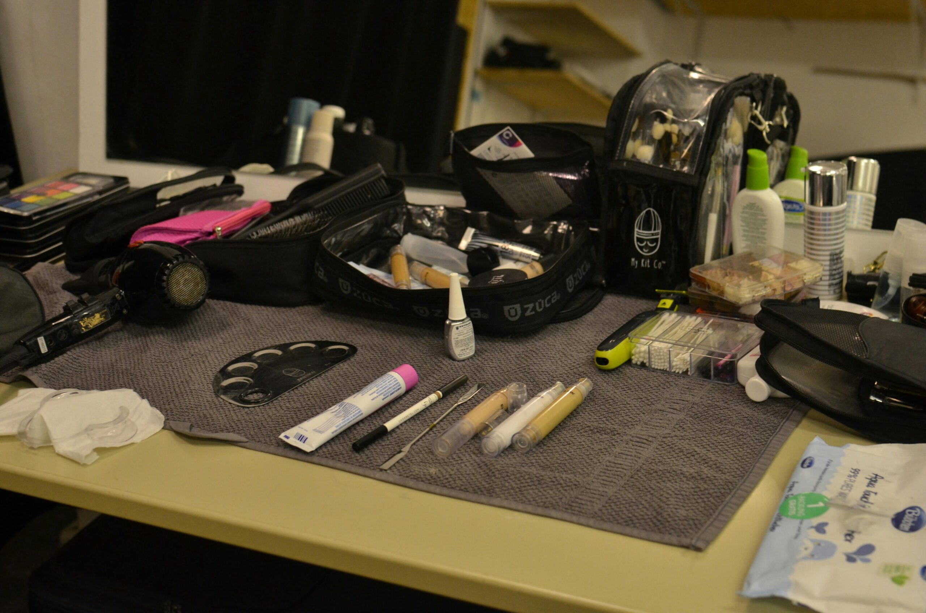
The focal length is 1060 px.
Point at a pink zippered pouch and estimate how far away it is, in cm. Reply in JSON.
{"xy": [202, 224], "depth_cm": 110.3}
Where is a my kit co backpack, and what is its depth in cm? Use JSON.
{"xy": [684, 167], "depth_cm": 103.5}
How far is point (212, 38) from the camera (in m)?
1.400
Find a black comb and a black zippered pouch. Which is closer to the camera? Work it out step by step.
Black comb: pixel (327, 205), depth ≈ 114.1 cm
Black zippered pouch: pixel (478, 300), depth ≈ 96.4 cm
Comparison: 96.4 < 114.1
Closer to the camera: black zippered pouch
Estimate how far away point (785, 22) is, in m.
1.156
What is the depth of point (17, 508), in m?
1.280
